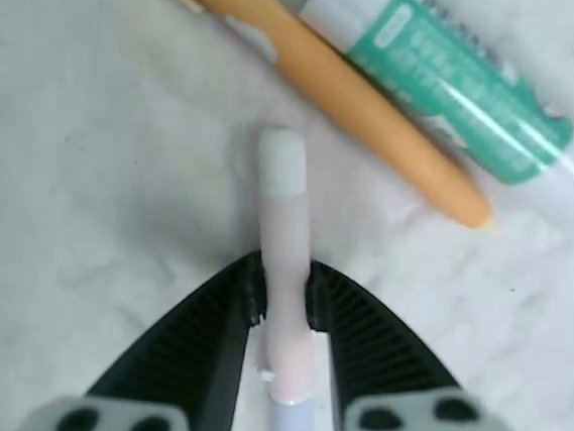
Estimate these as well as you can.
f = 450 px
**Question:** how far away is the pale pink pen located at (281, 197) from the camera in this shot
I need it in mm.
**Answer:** 112 mm, roughly.

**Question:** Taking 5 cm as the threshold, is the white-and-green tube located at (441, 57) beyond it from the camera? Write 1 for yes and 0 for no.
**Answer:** 1

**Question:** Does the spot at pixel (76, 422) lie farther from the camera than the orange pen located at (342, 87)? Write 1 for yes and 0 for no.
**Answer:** 0

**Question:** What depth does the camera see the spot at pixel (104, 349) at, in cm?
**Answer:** Its depth is about 12.7 cm.

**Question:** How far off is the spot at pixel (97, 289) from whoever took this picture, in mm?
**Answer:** Close to 123 mm.

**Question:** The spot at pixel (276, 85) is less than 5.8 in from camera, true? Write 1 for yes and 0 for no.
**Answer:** 1

